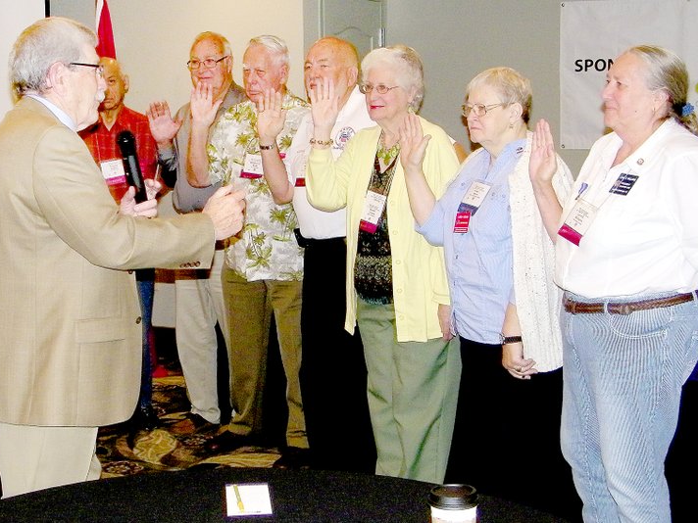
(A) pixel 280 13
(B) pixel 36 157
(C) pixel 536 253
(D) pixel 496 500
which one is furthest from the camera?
(A) pixel 280 13

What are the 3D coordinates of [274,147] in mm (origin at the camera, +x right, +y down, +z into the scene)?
(-304, -463, 3772)

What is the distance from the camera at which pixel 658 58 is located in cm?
254

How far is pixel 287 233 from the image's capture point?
13.5 ft

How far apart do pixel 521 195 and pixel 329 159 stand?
845 millimetres

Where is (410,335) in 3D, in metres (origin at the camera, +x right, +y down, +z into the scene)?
(0.22, 0.26, 3.29)

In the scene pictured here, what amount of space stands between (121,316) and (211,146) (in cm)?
189

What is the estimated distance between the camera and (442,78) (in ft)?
20.0

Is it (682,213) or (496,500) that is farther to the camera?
(682,213)

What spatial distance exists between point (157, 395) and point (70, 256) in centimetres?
294

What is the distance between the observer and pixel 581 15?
5.51 meters

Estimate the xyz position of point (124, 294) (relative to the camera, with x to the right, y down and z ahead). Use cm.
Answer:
(-61, 9, 254)

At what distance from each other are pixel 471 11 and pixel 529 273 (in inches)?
135

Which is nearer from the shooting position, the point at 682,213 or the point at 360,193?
the point at 682,213

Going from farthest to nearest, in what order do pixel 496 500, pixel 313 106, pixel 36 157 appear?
pixel 313 106
pixel 36 157
pixel 496 500

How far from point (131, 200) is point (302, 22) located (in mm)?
2720

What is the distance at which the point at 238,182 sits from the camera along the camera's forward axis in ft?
13.6

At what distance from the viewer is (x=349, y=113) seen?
151 inches

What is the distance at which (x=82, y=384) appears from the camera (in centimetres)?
247

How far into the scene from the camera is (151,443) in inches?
174

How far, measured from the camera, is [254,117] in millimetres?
4209

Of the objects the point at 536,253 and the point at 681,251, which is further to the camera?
the point at 536,253

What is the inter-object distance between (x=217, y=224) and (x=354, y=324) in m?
1.05
